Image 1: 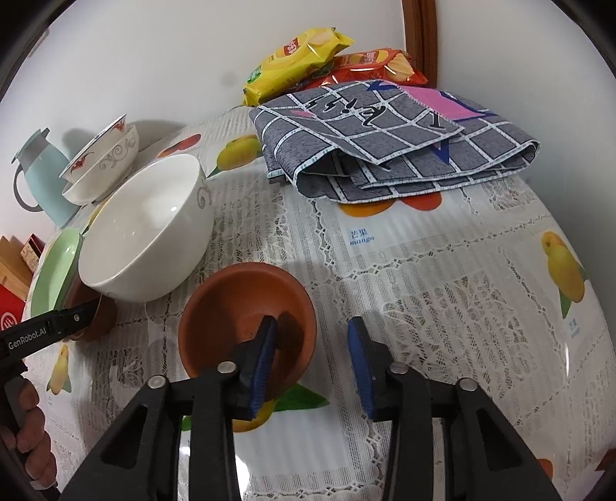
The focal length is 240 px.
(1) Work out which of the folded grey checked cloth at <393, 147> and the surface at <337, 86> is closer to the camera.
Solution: the folded grey checked cloth at <393, 147>
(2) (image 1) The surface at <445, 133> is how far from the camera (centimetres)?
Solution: 16.2 cm
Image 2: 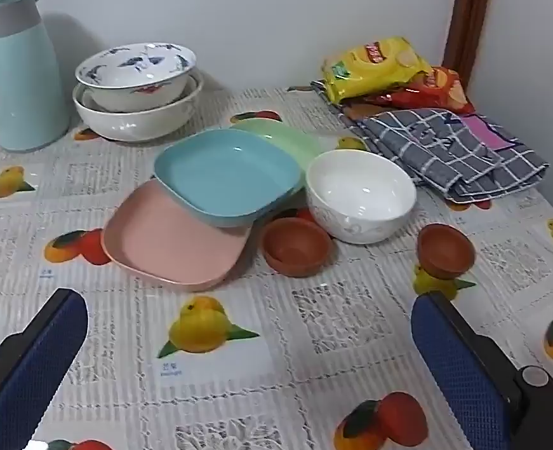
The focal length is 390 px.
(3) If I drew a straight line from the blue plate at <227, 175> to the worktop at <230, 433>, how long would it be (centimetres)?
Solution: 27.5 cm
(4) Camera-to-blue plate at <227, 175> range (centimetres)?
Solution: 43.7 cm
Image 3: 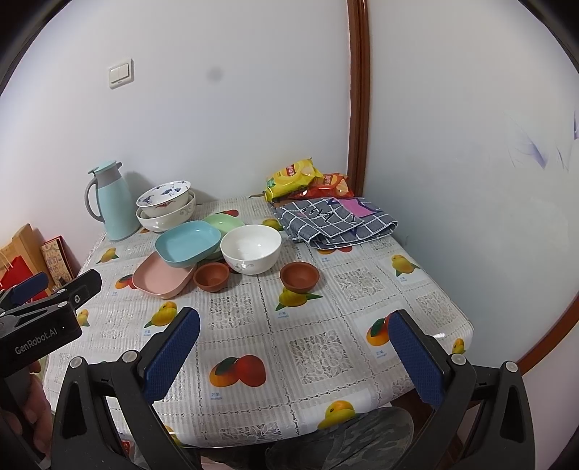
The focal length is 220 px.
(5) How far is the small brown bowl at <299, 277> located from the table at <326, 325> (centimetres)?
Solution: 11.4 cm
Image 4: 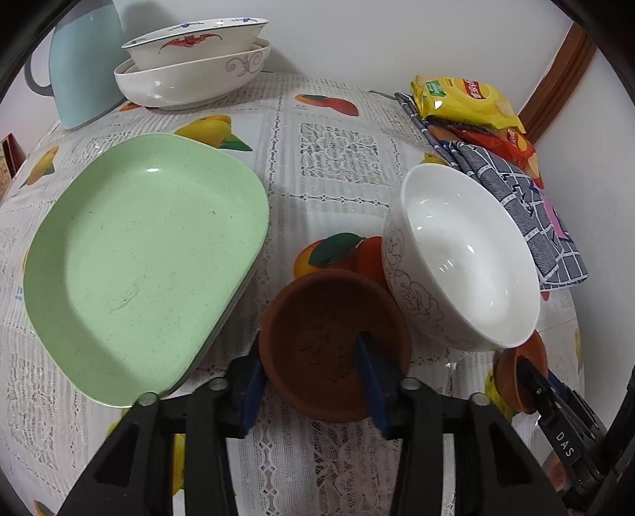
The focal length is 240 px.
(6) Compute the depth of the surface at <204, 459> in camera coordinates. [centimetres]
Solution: 4.5 cm
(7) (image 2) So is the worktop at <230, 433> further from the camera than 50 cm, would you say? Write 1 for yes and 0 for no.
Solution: 0
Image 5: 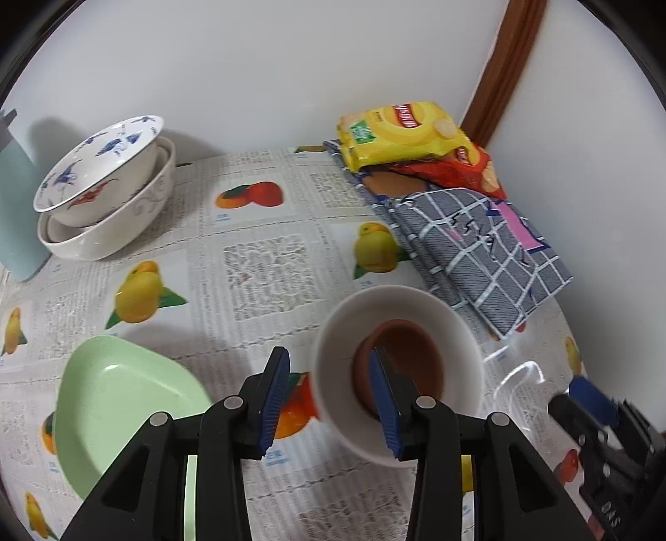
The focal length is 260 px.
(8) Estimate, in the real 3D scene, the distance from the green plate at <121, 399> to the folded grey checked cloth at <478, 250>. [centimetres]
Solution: 38.2 cm
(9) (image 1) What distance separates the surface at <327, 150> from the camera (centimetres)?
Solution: 12.5 cm
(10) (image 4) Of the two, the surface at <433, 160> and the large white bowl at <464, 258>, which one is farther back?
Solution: the surface at <433, 160>
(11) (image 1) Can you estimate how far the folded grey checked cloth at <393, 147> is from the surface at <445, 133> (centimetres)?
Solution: 6.0 cm
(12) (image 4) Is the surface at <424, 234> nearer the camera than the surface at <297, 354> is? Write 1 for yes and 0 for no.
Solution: 0
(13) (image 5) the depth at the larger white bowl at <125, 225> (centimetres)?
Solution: 17.4 cm
